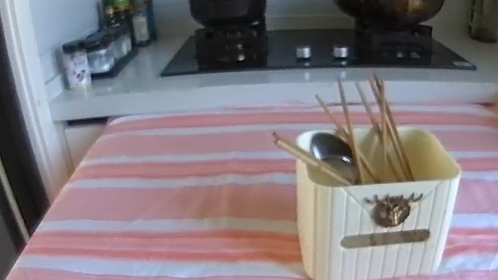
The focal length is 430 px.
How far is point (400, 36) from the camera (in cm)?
103.3
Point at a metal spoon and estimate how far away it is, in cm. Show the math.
Position in the image: (327, 147)
Endpoints: (312, 137), (358, 169)
Apparent size = sqrt((358 - 312)^2 + (169 - 137)^2) = 56 px
Actual size ≈ 6.5 cm
Depth = focal length * actual size / apparent size = 430 * 6.5 / 56 = 49.9 cm
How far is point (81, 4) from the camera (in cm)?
103.4
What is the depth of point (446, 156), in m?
0.441
